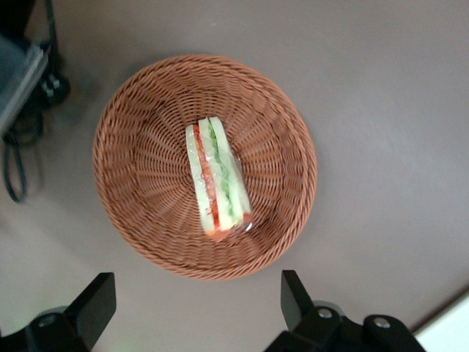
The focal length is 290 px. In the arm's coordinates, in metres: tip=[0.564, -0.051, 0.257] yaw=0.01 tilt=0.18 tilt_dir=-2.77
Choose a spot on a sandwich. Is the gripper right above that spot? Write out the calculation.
Sandwich: at (218, 180)
Going straight down, the gripper lands at: (255, 178)
Offset right in the image ≈ -0.034 m
Offset up in the image ≈ 0.015 m
Image right, in the arm's axes = (cos(yaw), sin(yaw)) = (cos(0.01), sin(0.01)) = (1.000, 0.010)
Image up, in the arm's axes = (-sin(yaw), cos(yaw)) = (-0.010, 1.000)
Move = offset right × image right + offset up × image up = -0.034 × (1.000, 0.010) + 0.015 × (-0.010, 1.000) = (-0.034, 0.015) m
New position = tip + move = (0.564, -0.051) + (-0.034, 0.015) = (0.530, -0.036) m
Distance to move = √((-0.034)² + 0.015²) = 0.037 m
Lined up (within 0.02 m)? 0.037 ≥ 0.02, so no
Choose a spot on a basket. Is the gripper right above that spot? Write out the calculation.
Basket: at (132, 191)
Going straight down, the gripper lands at: (255, 178)
Offset right in the image ≈ -0.184 m
Offset up in the image ≈ -0.024 m
Image right, in the arm's axes = (cos(yaw), sin(yaw)) = (cos(0.01), sin(0.01)) = (1.000, 0.010)
Image up, in the arm's axes = (-sin(yaw), cos(yaw)) = (-0.010, 1.000)
Move = offset right × image right + offset up × image up = -0.184 × (1.000, 0.010) + (-0.024) × (-0.010, 1.000) = (-0.184, -0.026) m
New position = tip + move = (0.564, -0.051) + (-0.184, -0.026) = (0.380, -0.077) m
Distance to move = √((-0.184)² + (-0.026)²) = 0.186 m
Lined up (within 0.02 m)? 0.186 ≥ 0.02, so no
